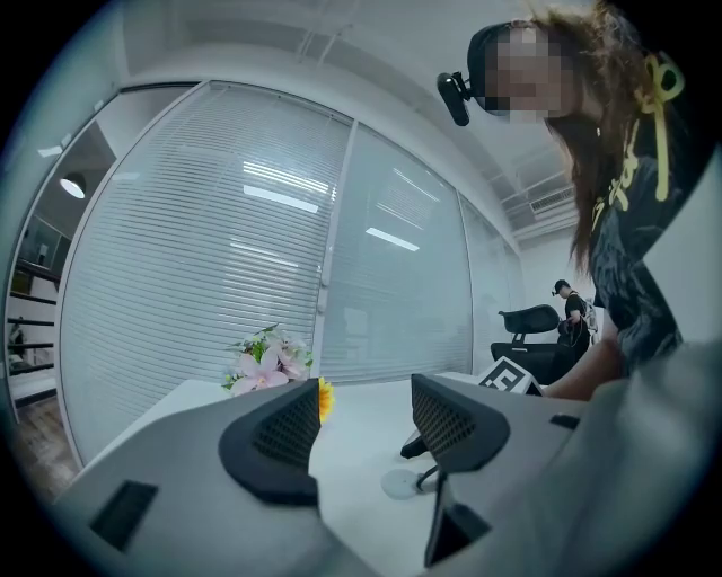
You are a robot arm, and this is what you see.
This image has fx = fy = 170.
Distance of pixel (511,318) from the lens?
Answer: Around 76.8 cm
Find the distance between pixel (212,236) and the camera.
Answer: Around 48.7 cm
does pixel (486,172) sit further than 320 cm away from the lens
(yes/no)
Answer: No
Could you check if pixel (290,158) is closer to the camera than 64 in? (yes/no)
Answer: Yes
